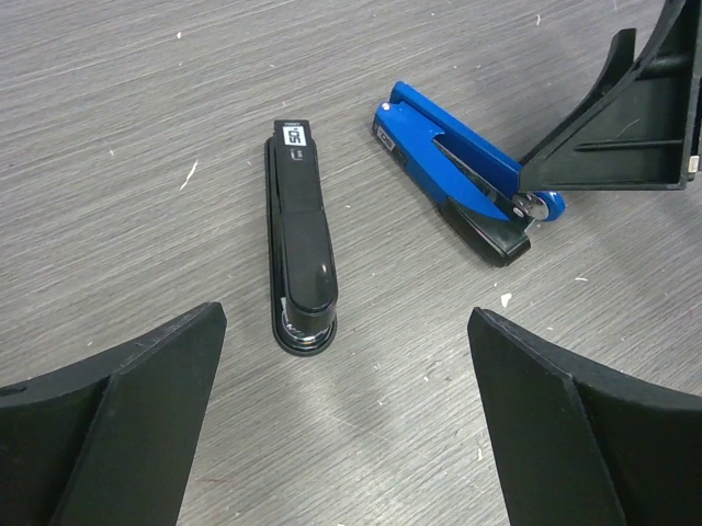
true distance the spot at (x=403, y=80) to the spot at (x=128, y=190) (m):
0.227
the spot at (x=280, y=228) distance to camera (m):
0.239
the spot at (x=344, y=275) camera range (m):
0.296
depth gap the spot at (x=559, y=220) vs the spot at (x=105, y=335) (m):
0.071
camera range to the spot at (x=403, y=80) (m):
0.352
